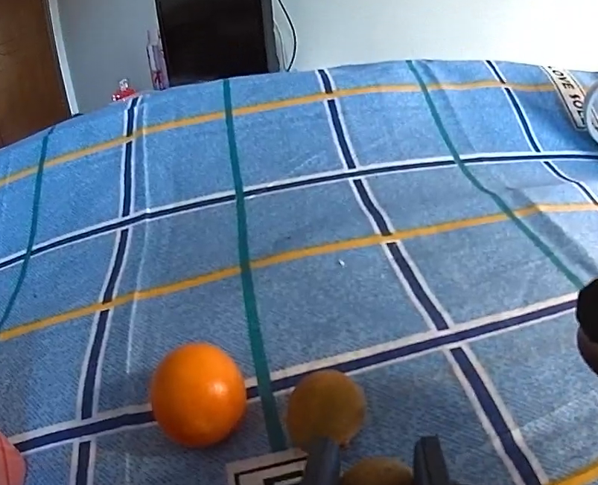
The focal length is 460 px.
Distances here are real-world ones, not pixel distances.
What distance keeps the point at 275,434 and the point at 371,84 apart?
28.7 cm

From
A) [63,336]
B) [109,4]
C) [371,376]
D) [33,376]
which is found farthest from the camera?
[109,4]

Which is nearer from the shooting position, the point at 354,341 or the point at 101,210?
the point at 354,341

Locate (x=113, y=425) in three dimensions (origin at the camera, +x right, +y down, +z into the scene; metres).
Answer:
(-0.076, 0.068, 0.160)

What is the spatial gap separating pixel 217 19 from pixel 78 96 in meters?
2.844

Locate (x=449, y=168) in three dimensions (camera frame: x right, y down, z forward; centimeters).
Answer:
(10.4, -5.5, 30.8)

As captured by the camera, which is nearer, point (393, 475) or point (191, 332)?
point (393, 475)

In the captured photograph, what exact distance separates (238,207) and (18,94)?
14.128 ft

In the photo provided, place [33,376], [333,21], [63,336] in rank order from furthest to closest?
[333,21], [63,336], [33,376]

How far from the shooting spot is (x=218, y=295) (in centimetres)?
21.9

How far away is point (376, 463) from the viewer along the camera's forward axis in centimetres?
11.1

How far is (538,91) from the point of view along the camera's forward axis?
36.1 cm

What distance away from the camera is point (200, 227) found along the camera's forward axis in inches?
10.92

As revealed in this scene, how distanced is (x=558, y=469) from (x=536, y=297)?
91mm

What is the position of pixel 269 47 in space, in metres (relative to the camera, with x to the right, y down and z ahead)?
(-0.119, -0.675, 1.474)

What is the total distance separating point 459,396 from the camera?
0.152 meters

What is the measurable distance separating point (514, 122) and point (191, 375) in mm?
323

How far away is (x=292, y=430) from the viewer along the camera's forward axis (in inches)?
5.50

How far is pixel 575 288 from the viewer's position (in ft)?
0.627

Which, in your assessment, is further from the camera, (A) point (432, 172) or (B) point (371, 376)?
(A) point (432, 172)

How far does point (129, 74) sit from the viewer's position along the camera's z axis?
109.57 inches

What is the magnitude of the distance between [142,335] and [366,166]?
0.611 ft

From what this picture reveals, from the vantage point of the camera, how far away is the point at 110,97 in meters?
3.193
